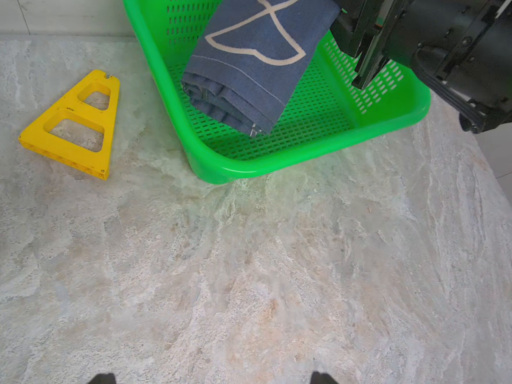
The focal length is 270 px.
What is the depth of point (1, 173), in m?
0.274
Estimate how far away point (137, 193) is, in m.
0.307
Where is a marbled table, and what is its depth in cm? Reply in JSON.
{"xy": [215, 269], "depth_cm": 30.9}
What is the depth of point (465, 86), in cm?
19.4
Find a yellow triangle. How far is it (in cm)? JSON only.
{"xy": [75, 127], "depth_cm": 31.0}
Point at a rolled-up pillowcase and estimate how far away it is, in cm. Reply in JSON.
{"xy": [257, 48], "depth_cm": 22.9}
